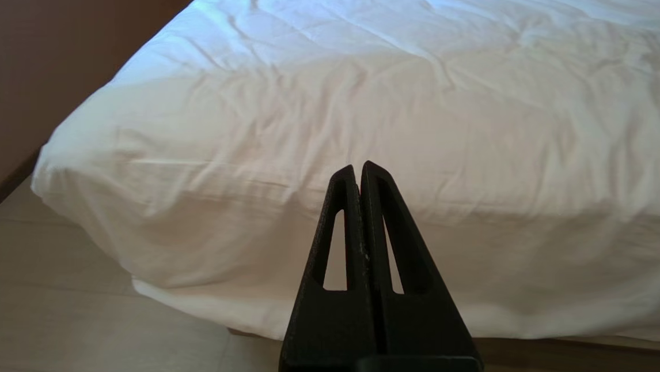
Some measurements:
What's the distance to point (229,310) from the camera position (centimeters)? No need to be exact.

56 cm

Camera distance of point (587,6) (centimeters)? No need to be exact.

74 cm

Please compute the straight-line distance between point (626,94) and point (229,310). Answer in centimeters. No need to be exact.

62 cm

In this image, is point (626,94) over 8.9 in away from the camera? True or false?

True

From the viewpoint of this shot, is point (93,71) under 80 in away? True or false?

True

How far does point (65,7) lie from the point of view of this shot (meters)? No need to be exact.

1.40 m

